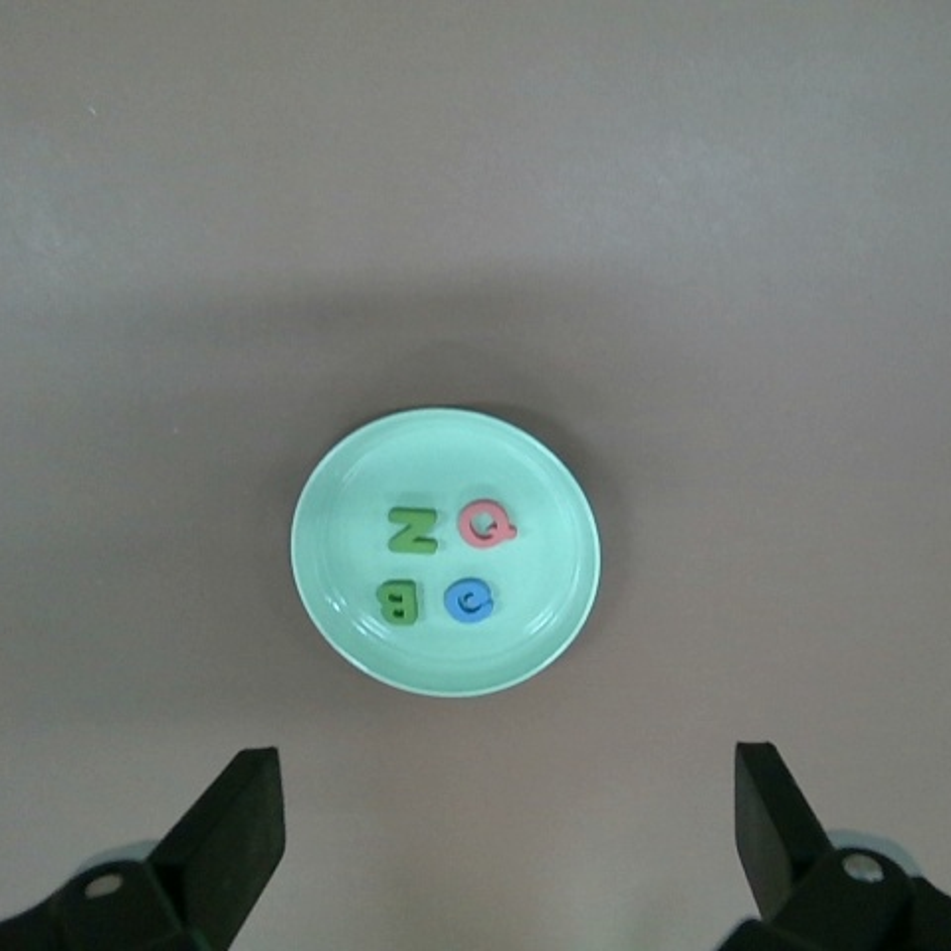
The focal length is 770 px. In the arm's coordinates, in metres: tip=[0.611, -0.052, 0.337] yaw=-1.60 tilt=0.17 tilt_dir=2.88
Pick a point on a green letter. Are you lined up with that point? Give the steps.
Green letter: pixel (411, 539)
Where the gripper would land: (556, 425)
Offset right in the image ~ -0.097 m
Offset up in the image ~ -0.075 m
Image right, in the arm's axes = (cos(yaw), sin(yaw)) = (cos(-1.60), sin(-1.60)) = (-0.029, -1.000)
Image up, in the arm's axes = (-sin(yaw), cos(yaw)) = (1.000, -0.029)
Move = offset right * image right + offset up * image up = -0.097 * (-0.029, -1.000) + (-0.075) * (1.000, -0.029) = (-0.072, 0.099) m
New position = tip + move = (0.611, -0.052) + (-0.072, 0.099) = (0.539, 0.047) m
Length of the move = sqrt((-0.072)**2 + 0.099**2) = 0.122 m
Lined up (within 0.02 m)? 0.122 >= 0.02, so no
